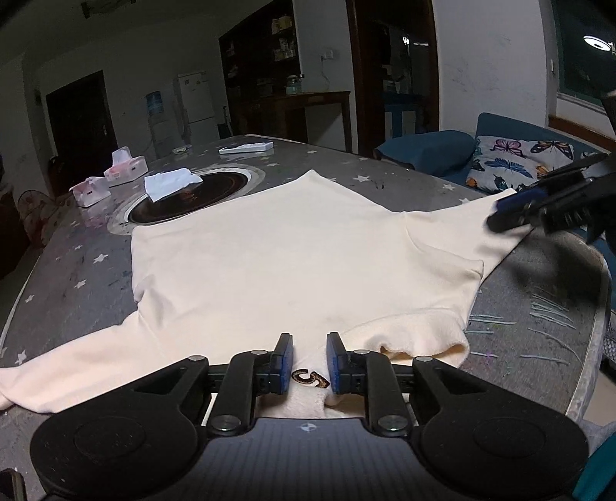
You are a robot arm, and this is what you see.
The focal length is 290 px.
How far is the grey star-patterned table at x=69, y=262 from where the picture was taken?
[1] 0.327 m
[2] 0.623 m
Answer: 1
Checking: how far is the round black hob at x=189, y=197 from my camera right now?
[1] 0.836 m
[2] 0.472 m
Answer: 2
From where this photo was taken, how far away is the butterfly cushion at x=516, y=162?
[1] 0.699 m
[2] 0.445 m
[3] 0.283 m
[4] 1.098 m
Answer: 4
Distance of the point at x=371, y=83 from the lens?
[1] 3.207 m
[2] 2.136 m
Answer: 2
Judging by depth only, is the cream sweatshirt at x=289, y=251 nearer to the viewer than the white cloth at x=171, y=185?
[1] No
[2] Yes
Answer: 2
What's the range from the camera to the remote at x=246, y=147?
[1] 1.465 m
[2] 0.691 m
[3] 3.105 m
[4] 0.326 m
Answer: 2
